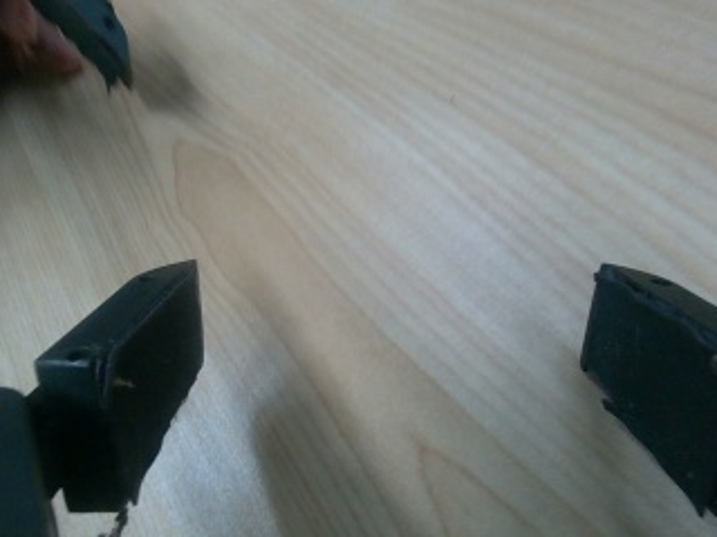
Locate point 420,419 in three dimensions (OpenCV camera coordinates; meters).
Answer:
(0.013, 0.032, 0.105)

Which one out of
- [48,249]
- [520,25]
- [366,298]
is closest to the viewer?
[366,298]

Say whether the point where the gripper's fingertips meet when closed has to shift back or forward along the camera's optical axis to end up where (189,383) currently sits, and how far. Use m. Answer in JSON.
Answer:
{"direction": "back", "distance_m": 0.031}

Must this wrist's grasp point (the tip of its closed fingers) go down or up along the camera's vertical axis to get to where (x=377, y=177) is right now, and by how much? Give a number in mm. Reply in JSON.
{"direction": "up", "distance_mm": 33}

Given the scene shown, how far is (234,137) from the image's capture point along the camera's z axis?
6.39 inches

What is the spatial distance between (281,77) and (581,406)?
0.144 meters

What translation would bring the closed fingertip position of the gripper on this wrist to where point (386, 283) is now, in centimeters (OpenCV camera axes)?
(0.2, -0.3, 1.1)

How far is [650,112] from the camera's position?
140 mm

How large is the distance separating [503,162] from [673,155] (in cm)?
4.4

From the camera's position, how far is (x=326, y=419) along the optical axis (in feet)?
0.353

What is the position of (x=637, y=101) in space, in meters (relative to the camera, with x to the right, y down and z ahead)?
(0.081, -0.049, 0.143)

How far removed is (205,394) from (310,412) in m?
0.027

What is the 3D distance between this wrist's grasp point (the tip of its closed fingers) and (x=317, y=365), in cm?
2.3

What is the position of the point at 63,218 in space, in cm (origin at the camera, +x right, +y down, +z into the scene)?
(-9.6, -1.6, 15.5)

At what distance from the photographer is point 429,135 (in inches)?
5.86

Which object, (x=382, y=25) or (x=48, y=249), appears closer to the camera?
(x=48, y=249)

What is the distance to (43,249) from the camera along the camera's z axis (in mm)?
149

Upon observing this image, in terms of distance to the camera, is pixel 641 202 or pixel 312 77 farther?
pixel 312 77

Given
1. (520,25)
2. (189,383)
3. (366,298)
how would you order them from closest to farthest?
(189,383)
(366,298)
(520,25)

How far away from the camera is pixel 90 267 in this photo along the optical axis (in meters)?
0.142

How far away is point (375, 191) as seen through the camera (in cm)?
14.0

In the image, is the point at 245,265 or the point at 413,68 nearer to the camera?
the point at 245,265

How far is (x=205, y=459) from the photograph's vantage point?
0.351 ft

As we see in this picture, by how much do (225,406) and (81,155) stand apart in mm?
115

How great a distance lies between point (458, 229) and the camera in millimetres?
129

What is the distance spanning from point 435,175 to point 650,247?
5.7 cm
